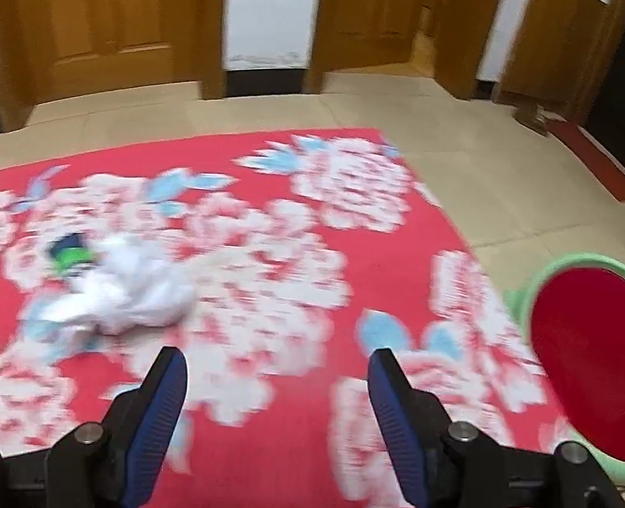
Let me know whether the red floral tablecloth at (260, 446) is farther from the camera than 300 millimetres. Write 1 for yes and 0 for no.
0
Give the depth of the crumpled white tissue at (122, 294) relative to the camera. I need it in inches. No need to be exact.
Around 8 inches.
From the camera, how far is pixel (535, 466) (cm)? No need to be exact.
Close to 7 centimetres.
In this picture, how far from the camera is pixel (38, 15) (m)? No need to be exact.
I'd estimate 1.11 metres.
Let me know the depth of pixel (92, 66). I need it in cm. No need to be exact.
About 138 centimetres.
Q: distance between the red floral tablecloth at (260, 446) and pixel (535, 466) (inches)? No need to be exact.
6 inches
